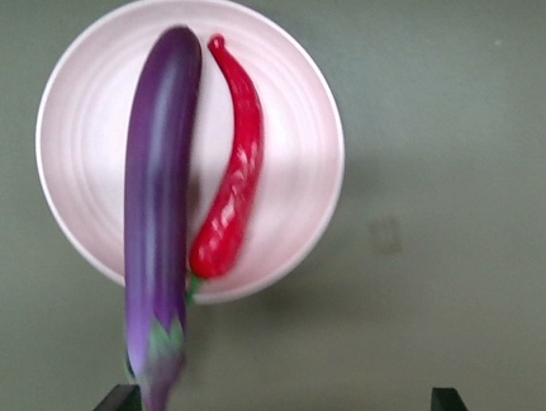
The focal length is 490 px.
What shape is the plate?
The plate is round.
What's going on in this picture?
A pale pink plate sits on a grey-green surface with a red chili pepper and a purple eggplant on it, the eggplant's stem end hanging over the rim toward dark gripper tips at the bottom edge.
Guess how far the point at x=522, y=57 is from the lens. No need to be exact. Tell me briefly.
Maybe 33 cm.
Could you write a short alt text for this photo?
A long purple eggplant and a red chili pepper on a pale pink plate, seen from above.
